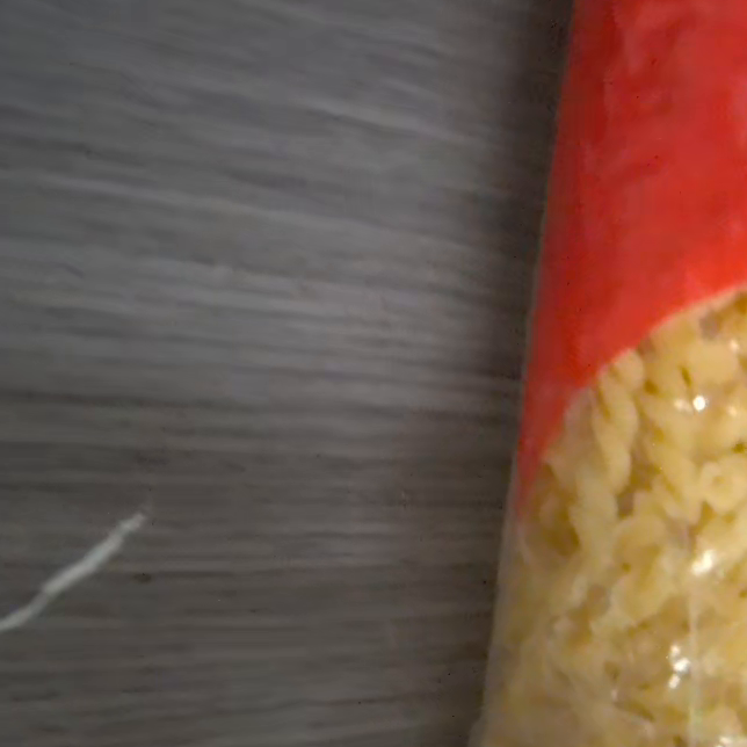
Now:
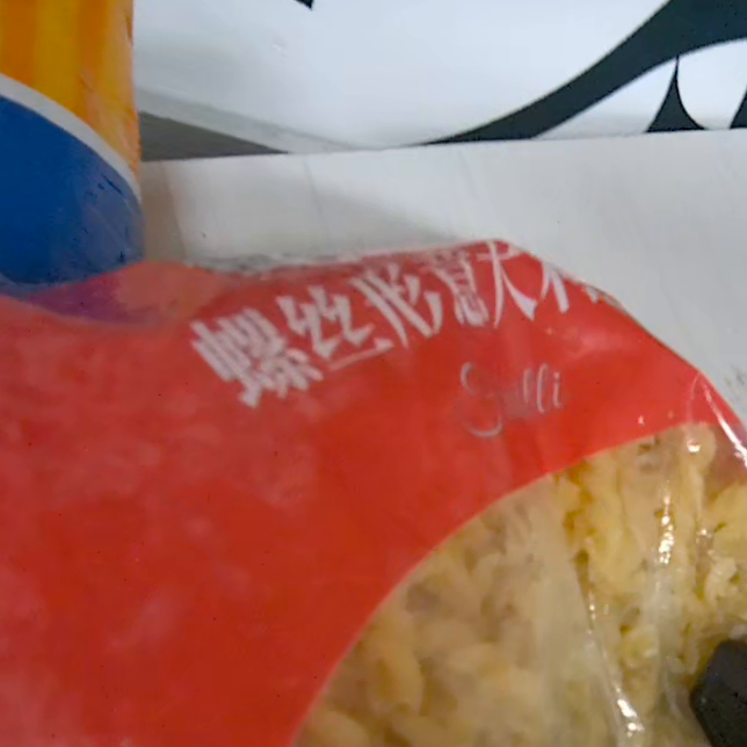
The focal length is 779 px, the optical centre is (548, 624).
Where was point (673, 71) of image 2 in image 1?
out of view
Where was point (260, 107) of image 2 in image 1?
out of view
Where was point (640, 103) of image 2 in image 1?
out of view
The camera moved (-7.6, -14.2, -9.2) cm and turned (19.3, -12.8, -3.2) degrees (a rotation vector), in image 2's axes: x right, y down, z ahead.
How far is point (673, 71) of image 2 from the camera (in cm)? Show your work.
Match in image 1: out of view, so can't triangulate
Depth by eye: about 30.2 cm
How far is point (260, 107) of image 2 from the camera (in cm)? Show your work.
Match in image 1: out of view, so can't triangulate
Depth by eye: about 30.5 cm
